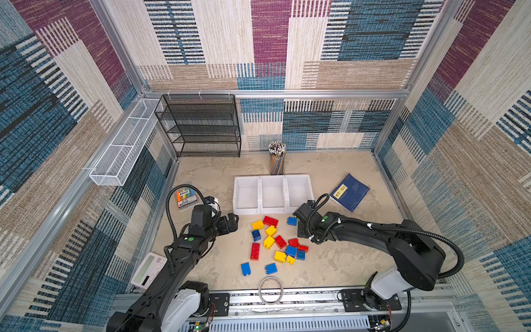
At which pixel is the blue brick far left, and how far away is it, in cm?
(246, 268), 81.8 cm
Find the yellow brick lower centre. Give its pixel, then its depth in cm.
(269, 241), 87.1 cm
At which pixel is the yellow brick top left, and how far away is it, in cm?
(259, 225), 93.2 cm
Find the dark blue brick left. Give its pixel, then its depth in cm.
(256, 234), 87.5 cm
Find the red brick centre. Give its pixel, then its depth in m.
(279, 241), 0.884 m
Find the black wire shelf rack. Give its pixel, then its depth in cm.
(197, 125), 112.2 cm
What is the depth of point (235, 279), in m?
0.804
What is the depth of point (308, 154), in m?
1.252
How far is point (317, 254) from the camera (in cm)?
86.0
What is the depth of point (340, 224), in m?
0.598
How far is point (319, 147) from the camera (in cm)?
125.6
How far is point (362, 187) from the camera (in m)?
1.054
